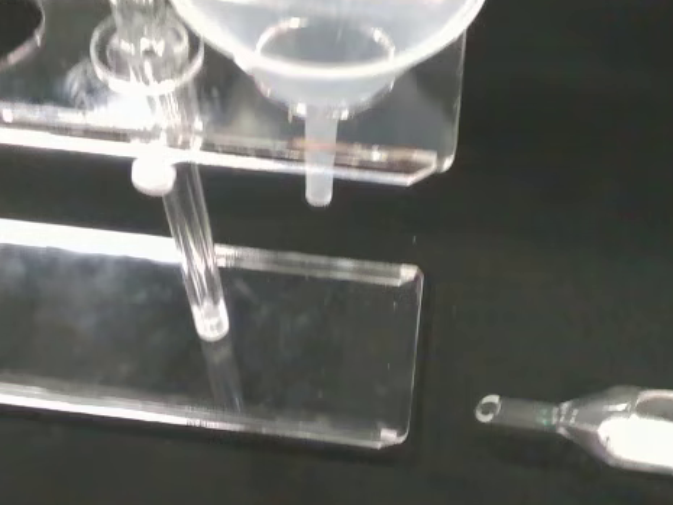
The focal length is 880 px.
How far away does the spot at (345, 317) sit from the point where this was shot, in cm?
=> 43.3 cm
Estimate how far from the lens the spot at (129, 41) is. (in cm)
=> 27.6 cm
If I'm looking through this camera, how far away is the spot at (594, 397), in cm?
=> 40.1 cm
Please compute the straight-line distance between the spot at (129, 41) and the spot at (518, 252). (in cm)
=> 24.9 cm
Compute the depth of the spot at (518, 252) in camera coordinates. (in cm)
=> 45.7 cm
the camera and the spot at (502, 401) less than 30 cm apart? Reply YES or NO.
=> NO
